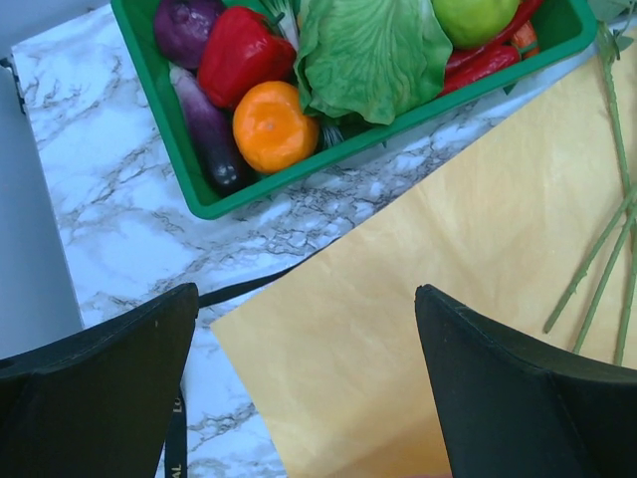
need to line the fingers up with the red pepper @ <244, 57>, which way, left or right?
Left.
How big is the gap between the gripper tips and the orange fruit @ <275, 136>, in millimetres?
Around 230 mm.
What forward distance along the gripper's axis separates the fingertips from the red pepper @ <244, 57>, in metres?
Around 0.265 m.
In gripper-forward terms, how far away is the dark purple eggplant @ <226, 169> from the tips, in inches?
Around 8.1 in.
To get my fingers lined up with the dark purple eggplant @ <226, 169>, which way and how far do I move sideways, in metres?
0.082 m to the left.
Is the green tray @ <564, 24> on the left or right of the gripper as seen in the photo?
Right.
